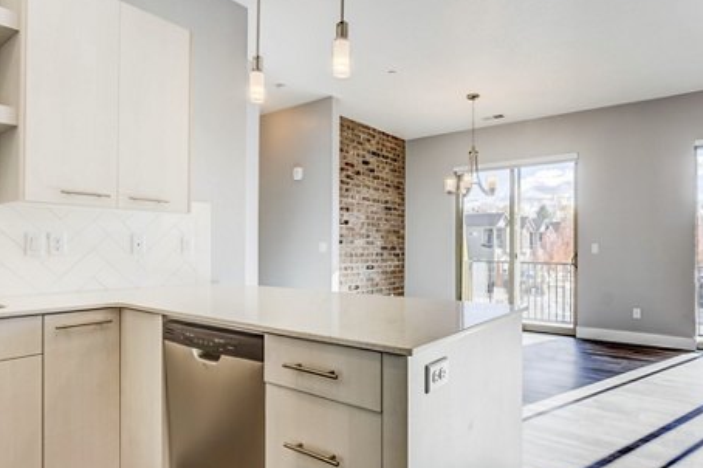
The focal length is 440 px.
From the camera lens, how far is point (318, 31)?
362cm

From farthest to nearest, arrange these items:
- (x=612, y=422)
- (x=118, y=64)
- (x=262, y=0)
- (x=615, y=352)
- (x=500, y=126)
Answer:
(x=500, y=126)
(x=615, y=352)
(x=262, y=0)
(x=612, y=422)
(x=118, y=64)

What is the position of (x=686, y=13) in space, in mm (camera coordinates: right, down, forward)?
(2387, -1568, 3035)

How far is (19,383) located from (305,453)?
3.92ft

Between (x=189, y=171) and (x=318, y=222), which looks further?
(x=318, y=222)

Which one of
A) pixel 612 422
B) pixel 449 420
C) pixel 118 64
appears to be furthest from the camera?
pixel 612 422

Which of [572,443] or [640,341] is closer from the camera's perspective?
[572,443]

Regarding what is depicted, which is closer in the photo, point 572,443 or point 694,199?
point 572,443

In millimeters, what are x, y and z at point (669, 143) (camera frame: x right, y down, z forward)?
(3548, -1009, 4719)

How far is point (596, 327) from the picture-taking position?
5148 mm

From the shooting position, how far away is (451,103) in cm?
521

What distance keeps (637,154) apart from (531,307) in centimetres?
235

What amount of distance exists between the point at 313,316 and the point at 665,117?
5.14 m

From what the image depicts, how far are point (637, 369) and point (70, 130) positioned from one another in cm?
455

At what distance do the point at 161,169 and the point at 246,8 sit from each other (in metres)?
1.57

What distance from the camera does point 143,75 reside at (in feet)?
7.60

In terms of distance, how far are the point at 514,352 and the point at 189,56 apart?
220cm

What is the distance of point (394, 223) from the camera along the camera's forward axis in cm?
670

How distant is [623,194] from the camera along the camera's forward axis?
16.5 feet

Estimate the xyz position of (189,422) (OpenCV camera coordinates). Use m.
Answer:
(-0.60, 0.70, 1.69)

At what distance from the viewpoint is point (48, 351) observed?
181 cm

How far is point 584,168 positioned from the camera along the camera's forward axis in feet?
17.4

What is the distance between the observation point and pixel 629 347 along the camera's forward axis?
4.68m
